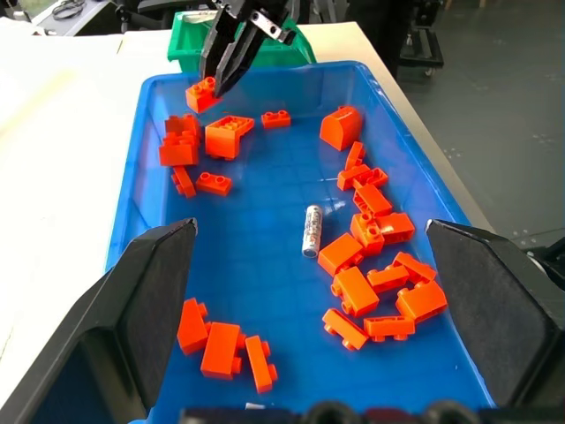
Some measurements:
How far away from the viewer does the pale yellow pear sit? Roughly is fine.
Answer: No pale yellow pear in this image.
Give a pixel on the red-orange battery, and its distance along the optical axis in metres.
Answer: Not in this picture.
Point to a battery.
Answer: column 311, row 230
